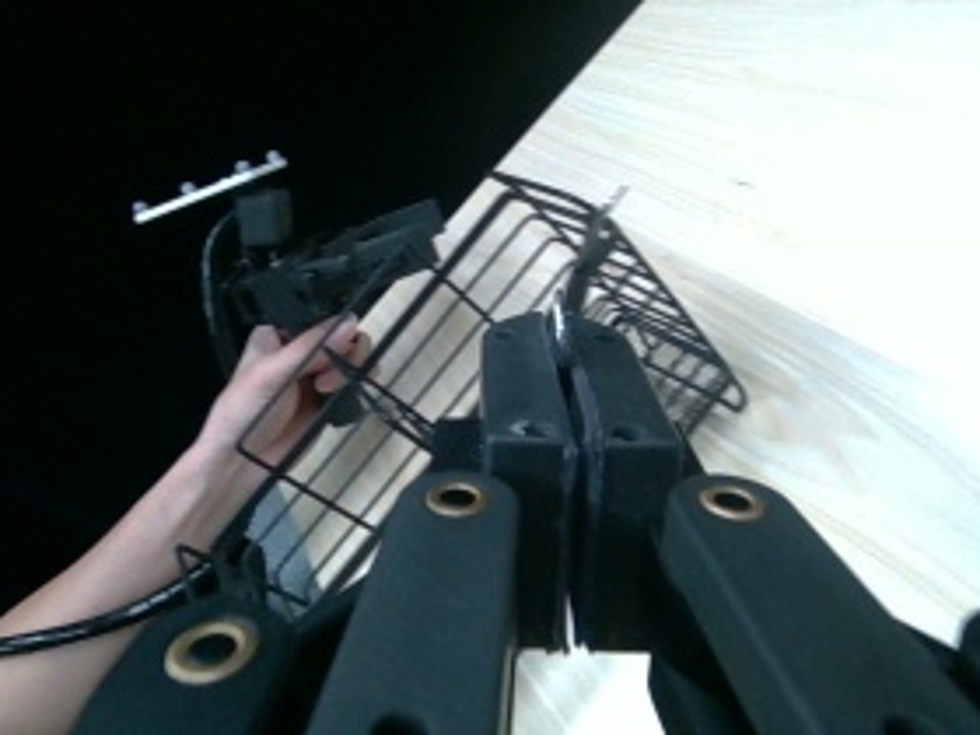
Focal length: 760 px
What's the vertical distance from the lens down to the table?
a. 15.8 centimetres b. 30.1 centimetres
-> b
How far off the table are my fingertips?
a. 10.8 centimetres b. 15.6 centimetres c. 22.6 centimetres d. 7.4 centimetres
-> c
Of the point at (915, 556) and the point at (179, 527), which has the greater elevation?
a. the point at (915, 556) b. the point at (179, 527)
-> b
